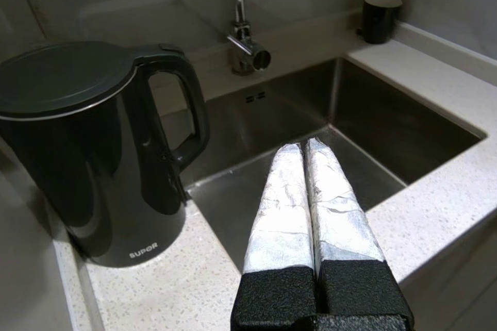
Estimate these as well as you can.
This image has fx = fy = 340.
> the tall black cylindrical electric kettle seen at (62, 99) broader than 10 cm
Yes
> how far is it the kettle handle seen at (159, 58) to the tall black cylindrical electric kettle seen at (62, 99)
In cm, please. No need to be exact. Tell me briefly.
Looks like 10 cm.
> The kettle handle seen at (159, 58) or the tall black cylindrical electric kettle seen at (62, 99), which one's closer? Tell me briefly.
The tall black cylindrical electric kettle, I think.
